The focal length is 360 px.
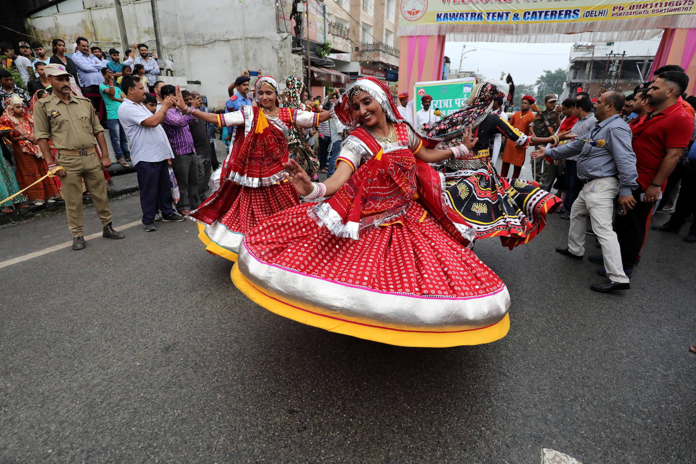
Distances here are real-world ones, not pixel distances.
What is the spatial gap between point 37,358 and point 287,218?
1875 millimetres

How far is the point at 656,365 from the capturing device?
245cm

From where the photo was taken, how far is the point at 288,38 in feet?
54.5

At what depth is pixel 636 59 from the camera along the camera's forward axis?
4288 centimetres

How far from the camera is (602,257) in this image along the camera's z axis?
420 centimetres

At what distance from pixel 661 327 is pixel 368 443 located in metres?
2.67

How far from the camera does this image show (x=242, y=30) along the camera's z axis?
1706cm

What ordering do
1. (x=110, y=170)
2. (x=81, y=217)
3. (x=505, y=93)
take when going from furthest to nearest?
(x=110, y=170), (x=81, y=217), (x=505, y=93)

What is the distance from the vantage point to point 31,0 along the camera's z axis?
17562mm

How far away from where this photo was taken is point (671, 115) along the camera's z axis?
323 cm

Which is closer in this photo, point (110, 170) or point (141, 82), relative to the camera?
point (141, 82)

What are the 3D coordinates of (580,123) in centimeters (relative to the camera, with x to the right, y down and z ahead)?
(306, -142, 477)

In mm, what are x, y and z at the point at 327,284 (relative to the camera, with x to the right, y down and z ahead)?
(-101, 265, 1838)

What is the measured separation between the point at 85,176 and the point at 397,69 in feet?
100

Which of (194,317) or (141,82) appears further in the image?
(141,82)

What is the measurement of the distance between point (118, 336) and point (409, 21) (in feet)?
30.5

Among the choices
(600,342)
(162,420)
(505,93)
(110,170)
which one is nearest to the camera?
(162,420)

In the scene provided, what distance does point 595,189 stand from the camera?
3.59 m

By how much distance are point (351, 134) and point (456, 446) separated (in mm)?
1800

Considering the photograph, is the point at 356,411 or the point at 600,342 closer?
the point at 356,411

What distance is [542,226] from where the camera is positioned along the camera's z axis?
3.17m

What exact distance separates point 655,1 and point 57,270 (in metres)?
11.1

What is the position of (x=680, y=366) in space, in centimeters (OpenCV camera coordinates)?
(224, 91, 245)
